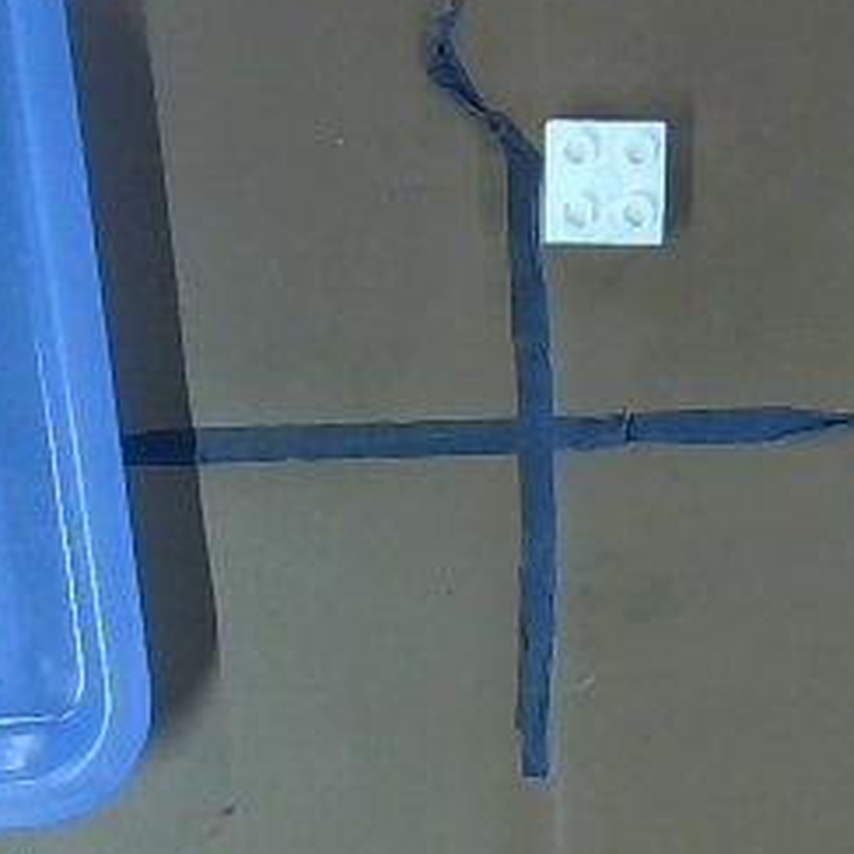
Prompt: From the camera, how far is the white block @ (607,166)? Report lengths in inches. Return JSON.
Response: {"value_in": 16.9}

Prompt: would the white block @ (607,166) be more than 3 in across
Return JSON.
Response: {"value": false}

